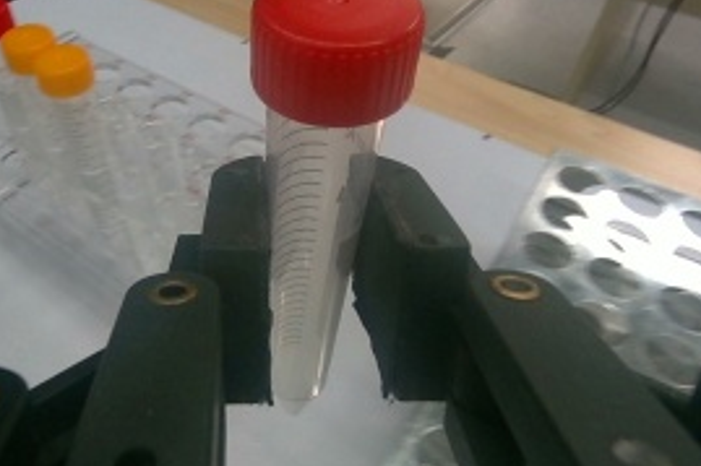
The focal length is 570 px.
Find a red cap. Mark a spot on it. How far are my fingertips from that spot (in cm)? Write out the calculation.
Where the fingertips would meet: at (315, 243), depth ≈ 11.2 cm
Red cap: at (337, 16), depth ≈ 6.1 cm
Forward = object depth − fingertip depth = 6.1 − 11.2 = -5.1 cm
Right of the fingertips ≈ -0.2 cm
Down from the fingertips ≈ -2.8 cm
Straight-line distance = √(forward² + right² + down²) = √((-5.1)² + (-0.2)² + (-2.8)²) = 5.8 cm
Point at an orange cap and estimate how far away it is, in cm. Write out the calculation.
Pixel: (61, 66)
Edges: (35, 71), (92, 71)
Span in pixels = 92 − 35 = 57 px
Real span ≈ 2.0 cm
Distance from the camera = focal length × real span ÷ span in pixels = 570 × 2.0 ÷ 57 = 20.0 cm
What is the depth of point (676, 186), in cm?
37.3
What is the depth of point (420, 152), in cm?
36.1
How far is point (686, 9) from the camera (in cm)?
121.8
